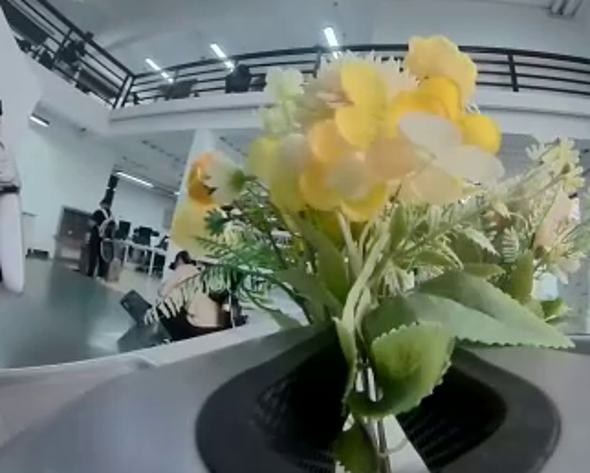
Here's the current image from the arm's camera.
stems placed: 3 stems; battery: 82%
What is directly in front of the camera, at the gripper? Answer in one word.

Flowers

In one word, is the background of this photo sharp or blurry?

Blurry

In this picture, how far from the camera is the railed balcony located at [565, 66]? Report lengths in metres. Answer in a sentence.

I'd estimate 1.87 m.

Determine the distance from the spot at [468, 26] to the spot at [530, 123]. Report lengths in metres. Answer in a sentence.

My estimate is 1.81 m.

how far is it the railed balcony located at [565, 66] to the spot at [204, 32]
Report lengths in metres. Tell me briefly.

Somewhere around 6.93 m.

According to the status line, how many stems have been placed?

3 stems

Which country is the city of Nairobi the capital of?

Nairobi is the capital of Kenya.

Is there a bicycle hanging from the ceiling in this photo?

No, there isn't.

